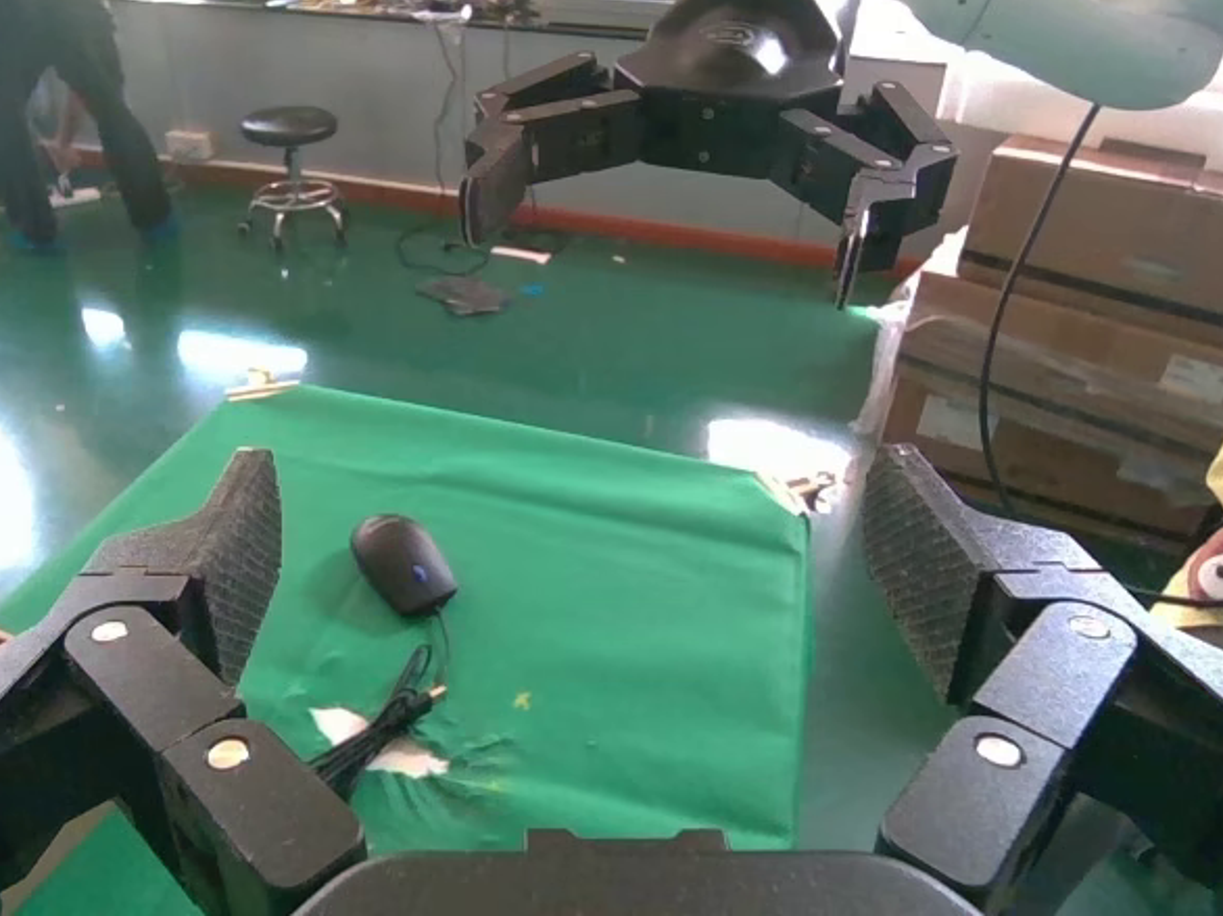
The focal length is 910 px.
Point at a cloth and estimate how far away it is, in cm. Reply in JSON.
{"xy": [616, 722], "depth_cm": 62.1}
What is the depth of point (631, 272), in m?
3.182
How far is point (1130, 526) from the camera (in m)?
1.892
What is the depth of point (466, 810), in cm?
56.3
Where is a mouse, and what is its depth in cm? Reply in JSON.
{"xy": [395, 551], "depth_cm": 70.4}
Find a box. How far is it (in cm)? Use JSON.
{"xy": [1182, 249], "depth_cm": 164.4}
